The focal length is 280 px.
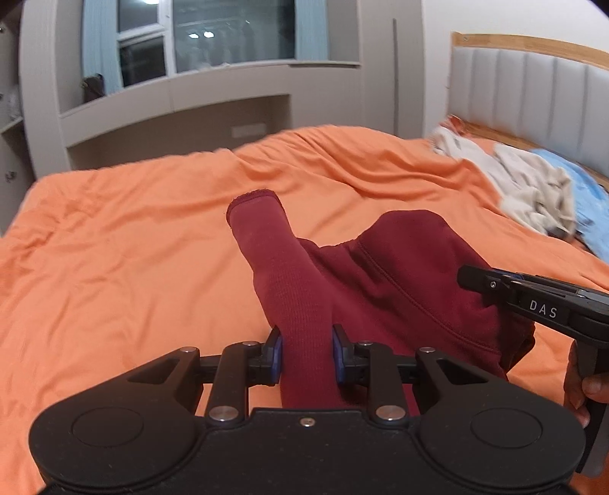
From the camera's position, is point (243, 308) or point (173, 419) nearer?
point (173, 419)

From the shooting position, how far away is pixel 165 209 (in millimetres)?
667

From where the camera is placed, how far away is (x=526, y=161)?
2.156ft

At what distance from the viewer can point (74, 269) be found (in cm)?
49.6

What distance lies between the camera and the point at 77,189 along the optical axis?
74.2 cm

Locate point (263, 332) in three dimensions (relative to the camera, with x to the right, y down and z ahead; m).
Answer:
(-0.059, 0.094, 0.367)

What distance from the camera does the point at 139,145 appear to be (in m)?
1.449

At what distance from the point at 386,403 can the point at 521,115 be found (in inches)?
55.13

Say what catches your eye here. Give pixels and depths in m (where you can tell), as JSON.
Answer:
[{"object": "ribbed cuff", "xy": [255, 202]}, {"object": "padded headboard", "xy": [533, 84]}, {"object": "orange bedspread", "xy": [133, 248], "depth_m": 0.558}]

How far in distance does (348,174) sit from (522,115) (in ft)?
3.036

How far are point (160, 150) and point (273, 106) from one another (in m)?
0.813

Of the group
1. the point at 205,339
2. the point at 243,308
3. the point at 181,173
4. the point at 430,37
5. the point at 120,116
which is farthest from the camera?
the point at 430,37

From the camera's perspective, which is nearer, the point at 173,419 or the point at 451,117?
the point at 173,419

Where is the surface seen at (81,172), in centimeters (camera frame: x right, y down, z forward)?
(-86.8, -34.1, 78.7)

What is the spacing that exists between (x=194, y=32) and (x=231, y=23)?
12.40 inches

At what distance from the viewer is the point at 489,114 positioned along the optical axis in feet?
3.404

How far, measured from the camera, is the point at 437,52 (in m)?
1.431

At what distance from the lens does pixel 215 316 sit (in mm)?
392
